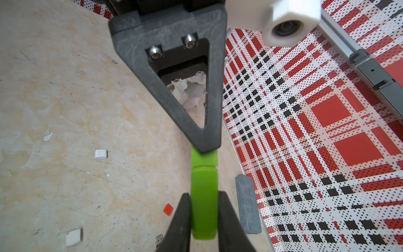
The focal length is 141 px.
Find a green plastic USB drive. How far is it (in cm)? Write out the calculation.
Position in the image: (204, 180)
Opposite edges: (190, 193), (218, 193)
Size in the image = 218 - 190 = 28 px
Physical size ≈ 1.7 cm
Distance from the camera = focal length × physical size / size in the image = 141 × 1.7 / 28 = 8.6 cm
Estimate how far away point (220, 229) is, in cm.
7.5
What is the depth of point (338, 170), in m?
0.41
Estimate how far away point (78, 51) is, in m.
0.36
